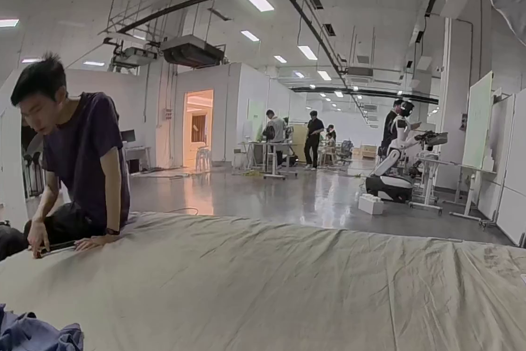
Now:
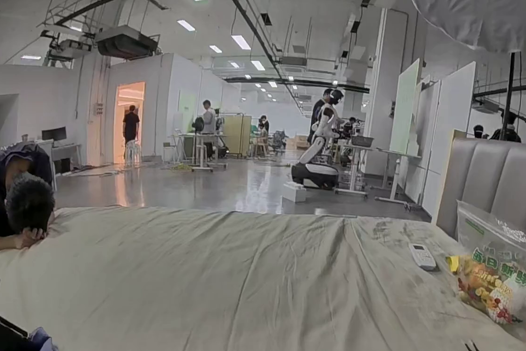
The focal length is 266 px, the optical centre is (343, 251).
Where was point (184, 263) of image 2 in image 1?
[316, 288]
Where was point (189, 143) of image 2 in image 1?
[259, 151]
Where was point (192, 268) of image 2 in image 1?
[328, 296]
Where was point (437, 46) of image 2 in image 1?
[502, 55]
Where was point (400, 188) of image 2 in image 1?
[473, 204]
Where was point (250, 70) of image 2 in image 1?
[316, 80]
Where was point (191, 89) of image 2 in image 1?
[260, 98]
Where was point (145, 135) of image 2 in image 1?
[214, 141]
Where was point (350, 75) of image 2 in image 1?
[416, 86]
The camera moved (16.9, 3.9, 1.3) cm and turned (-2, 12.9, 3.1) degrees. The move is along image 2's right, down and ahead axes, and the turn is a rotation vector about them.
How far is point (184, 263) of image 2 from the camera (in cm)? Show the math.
Match in image 1: (316, 288)
Lens distortion: too large to triangulate
Depth ~ 50.4 cm
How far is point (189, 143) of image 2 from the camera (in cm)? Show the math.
Match in image 1: (259, 151)
Lens distortion: too large to triangulate
Depth ~ 534.0 cm
